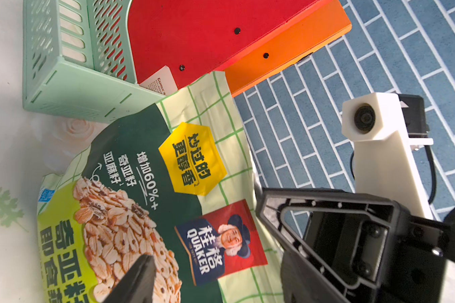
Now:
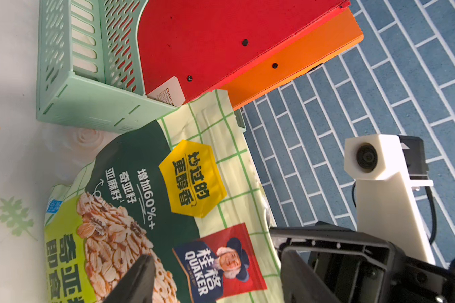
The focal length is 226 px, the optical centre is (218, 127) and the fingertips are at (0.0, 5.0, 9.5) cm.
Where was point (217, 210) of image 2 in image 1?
[218, 188]
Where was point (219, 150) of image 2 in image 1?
[217, 130]
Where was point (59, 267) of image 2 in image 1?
[55, 254]
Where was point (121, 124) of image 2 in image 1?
[112, 114]
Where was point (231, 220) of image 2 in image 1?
[232, 197]
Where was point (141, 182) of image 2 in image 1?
[140, 164]
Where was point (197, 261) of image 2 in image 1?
[198, 239]
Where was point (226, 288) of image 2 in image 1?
[227, 265]
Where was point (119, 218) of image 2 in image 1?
[119, 201]
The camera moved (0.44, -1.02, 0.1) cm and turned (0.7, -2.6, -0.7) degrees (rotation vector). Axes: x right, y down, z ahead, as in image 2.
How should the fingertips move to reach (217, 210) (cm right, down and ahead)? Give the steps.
In image 1: (218, 188)
Lens distortion: small
Without the rotation = (218, 188) rotated by (-0.7, 2.6, 0.7) degrees = (228, 191)
Disparity in y = 191 − 210 = -19 px
Pixels from centre = 191 − 127 = 64 px
Depth = (focal length × move down − pixels from centre × move ahead) / disparity = (226 × (-1.02) − 64 × 0.1) / (-19) = (-230.52 − 6.4) / (-19) = -236.92 / (-19) = 12.5 cm
Right of the camera ≈ -0.1 cm
Down from the camera ≈ 4.3 cm
Offset = (right, down, depth) − fingertips = (-0.1, 4.3, 12.5) − (0.0, 5.0, 9.5) = (-0.1, -0.7, 3.0) cm
Would closing now pinch that exact spot? no
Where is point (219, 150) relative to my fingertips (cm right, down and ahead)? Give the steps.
In image 1: (217, 130)
Lens distortion: small
Without the rotation = (217, 130) rotated by (-0.7, 2.6, 0.7) degrees = (227, 133)
Disparity in y = 133 − 150 = -17 px
Pixels from centre = 133 − 127 = 6 px
Depth = (focal length × move down − pixels from centre × move ahead) / disparity = (226 × (-1.02) − 6 × 0.1) / (-17) = (-230.52 − 0.6) / (-17) = -231.12 / (-17) = 13.6 cm
Right of the camera = (x − centre x) × depth / focal length = (219 − 218) × 13.6 / 226 = 0.1 cm
Down from the camera = (y − centre y) × depth / focal length = (150 − 127) × 13.6 / 226 = 1.4 cm
Offset = (right, down, depth) − fingertips = (0.1, 1.4, 13.6) − (0.0, 5.0, 9.5) = (0.1, -3.6, 4.1) cm
Would closing now pinch that exact spot? no
